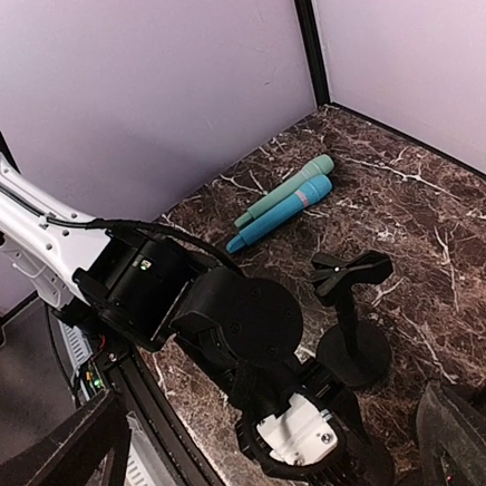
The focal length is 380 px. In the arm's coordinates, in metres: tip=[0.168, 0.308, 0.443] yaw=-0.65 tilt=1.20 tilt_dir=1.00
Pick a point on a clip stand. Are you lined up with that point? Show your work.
Clip stand: pixel (353, 349)
Where the gripper would land if lowered vertically: (326, 469)
Error right in the image ≈ 0.030 m
Error up in the image ≈ 0.186 m
Image right, in the arm's axes = (cos(yaw), sin(yaw)) = (cos(-0.65), sin(-0.65)) = (0.796, -0.605)
Image up, in the arm's axes = (-sin(yaw), cos(yaw)) = (0.605, 0.796)
Move = error right × image right + error up × image up = 0.030 × (0.796, -0.605) + 0.186 × (0.605, 0.796) = (0.136, 0.130) m
Target = tip + move = (0.168, 0.308) + (0.136, 0.130) = (0.304, 0.438) m
Distance to move = √(0.136² + 0.130²) = 0.188 m
Lined up (within 0.02 m)? 0.188 ≥ 0.02, so no
